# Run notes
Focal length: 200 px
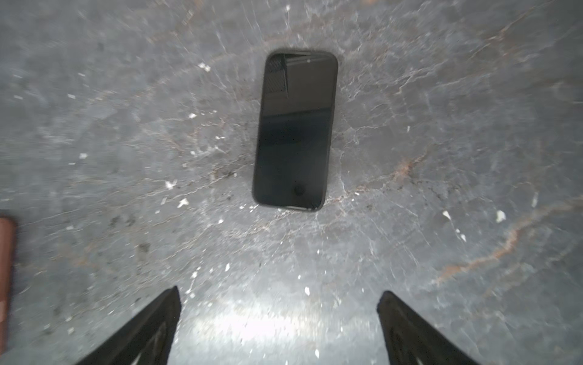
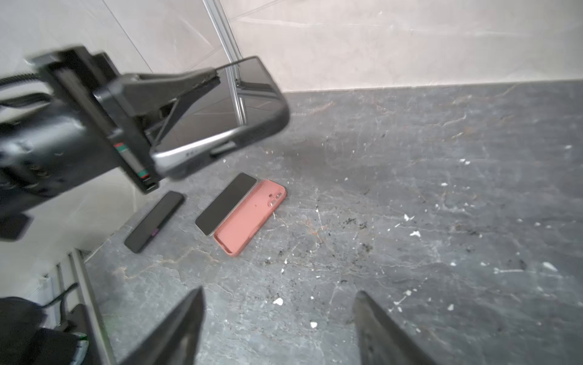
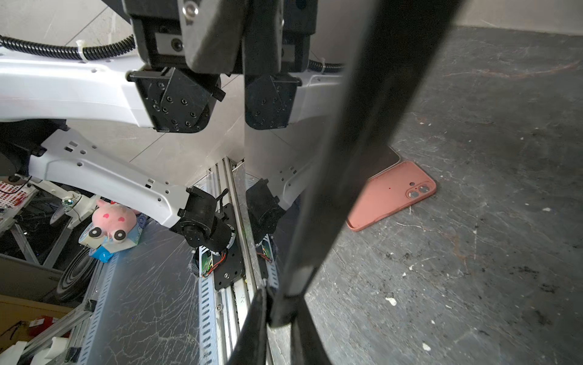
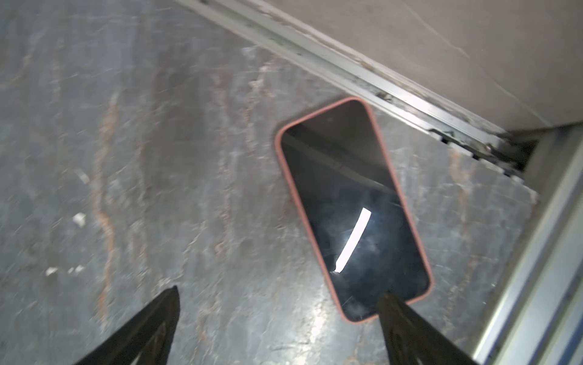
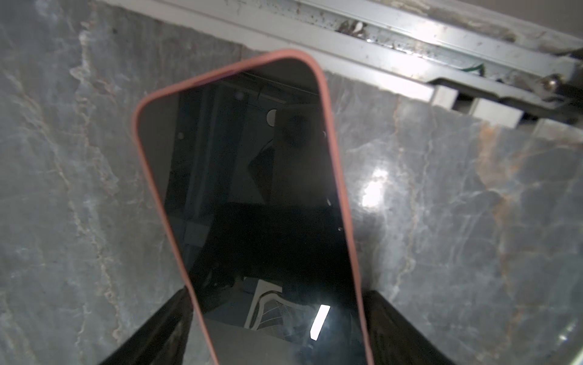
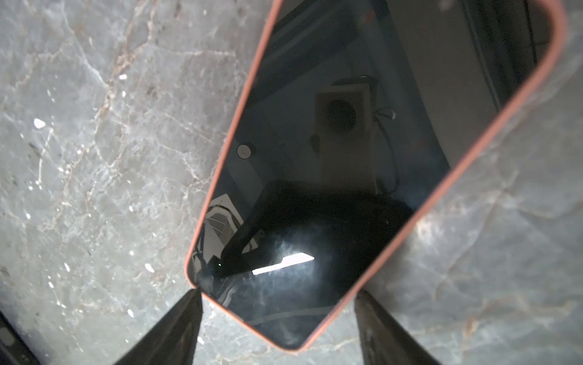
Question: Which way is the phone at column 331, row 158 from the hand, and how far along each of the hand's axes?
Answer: right by 2.2cm, then up by 5.9cm, then forward by 1.6cm

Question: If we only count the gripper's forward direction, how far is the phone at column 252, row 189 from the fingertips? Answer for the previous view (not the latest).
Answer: 1.1cm

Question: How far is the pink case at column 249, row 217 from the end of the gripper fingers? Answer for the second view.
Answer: 29.6cm

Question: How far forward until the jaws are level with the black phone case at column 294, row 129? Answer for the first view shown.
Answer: 14.6cm

